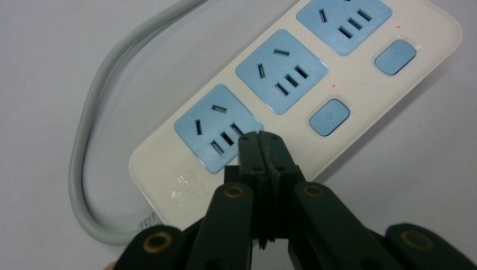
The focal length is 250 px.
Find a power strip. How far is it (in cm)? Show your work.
Position in the image: (311, 86)
Edges: (244, 50), (339, 153)
Apparent size = √((339 - 244)² + (153 - 50)²) = 140 px
Real size ≈ 6.9 cm
Depth = focal length · real size / apparent size = 250 · 6.9 / 140 = 12.3 cm
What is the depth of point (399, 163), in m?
0.131
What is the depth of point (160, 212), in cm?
11.7
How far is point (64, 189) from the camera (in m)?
0.160
